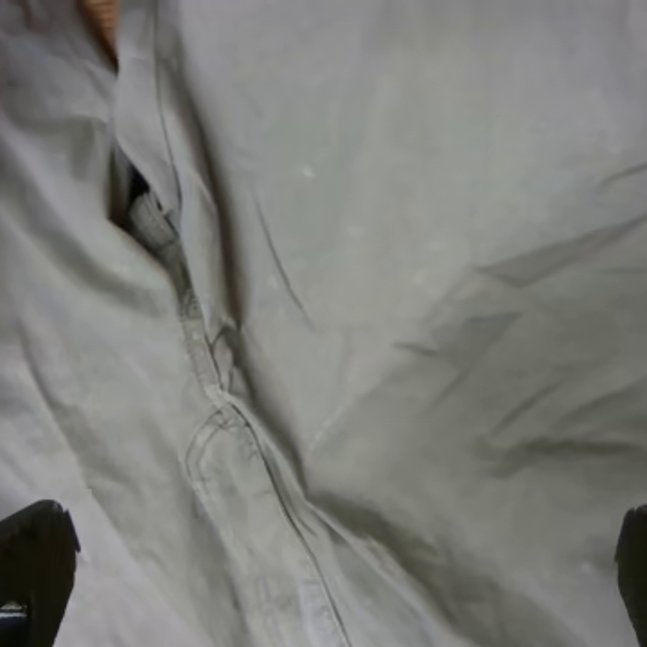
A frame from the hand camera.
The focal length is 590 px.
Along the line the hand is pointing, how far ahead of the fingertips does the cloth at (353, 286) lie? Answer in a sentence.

Projected onto the approach axis, the distance from the fingertips to the cloth at (353, 286) comes to 0.189 meters.

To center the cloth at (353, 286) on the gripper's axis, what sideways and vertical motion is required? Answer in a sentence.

In gripper coordinates, pointing the fingers straight at the cloth at (353, 286) calls for a shift of 0.002 meters to the right and 0.030 meters down.

